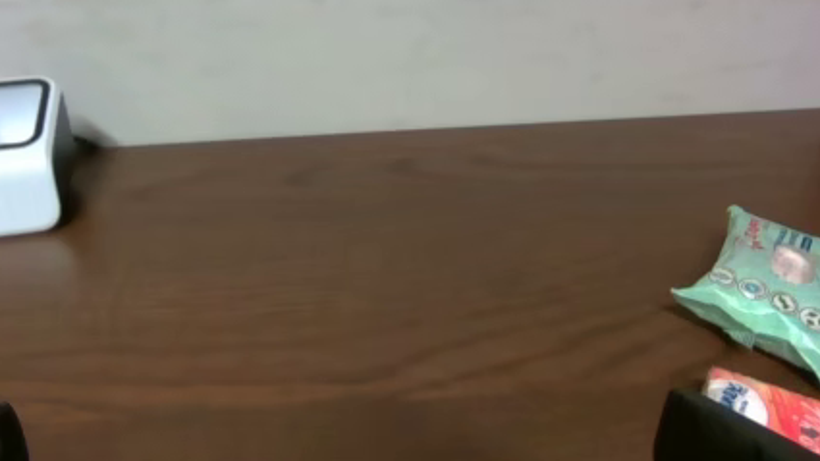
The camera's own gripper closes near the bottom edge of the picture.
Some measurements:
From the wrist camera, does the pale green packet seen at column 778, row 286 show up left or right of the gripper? Right, judging by the image.
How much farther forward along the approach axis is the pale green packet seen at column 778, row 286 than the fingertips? Around 225 mm forward.
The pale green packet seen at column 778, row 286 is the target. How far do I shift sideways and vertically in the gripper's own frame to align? Move 245 mm right and 99 mm down.
